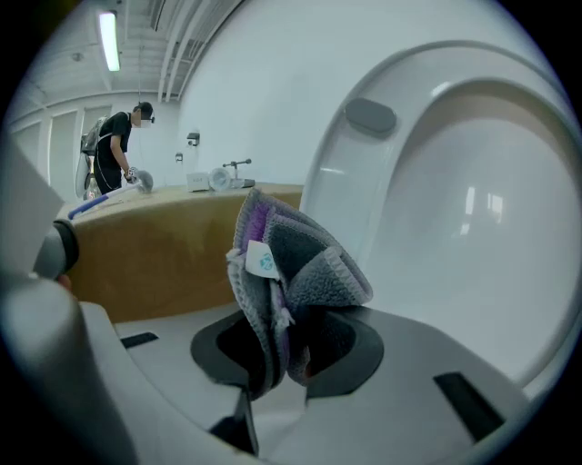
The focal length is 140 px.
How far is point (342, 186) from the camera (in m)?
0.091
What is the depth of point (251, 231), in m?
0.084
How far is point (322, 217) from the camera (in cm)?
10.3
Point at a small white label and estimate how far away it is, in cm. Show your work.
Pixel: (259, 263)
Edge pixels: (260, 275), (267, 245)
Size in pixels = √((267 - 260)² + (275 - 245)²) = 31 px
True size ≈ 1.9 cm
Distance = focal length · true size / size in pixels = 140 · 1.9 / 31 = 8.6 cm
